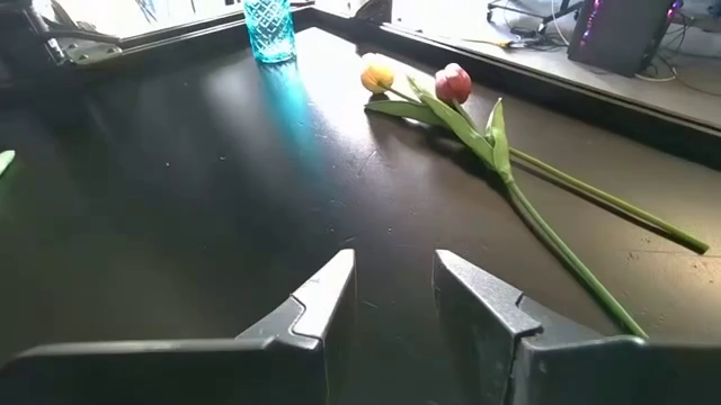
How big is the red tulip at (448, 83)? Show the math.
Actual size ≈ 3.3 cm
Endpoints: (435, 83), (471, 83)
Size in pixels = 471 - 435 = 36 px
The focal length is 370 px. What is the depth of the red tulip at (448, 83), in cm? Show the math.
Depth = focal length · actual size / size in pixels = 370 · 3.3 / 36 = 33.9 cm
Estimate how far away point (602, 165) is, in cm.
28.3
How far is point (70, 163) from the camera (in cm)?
30.5
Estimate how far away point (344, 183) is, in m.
0.274
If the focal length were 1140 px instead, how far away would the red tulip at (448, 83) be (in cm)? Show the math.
Depth = focal length · actual size / size in pixels = 1140 · 3.3 / 36 = 104.5 cm
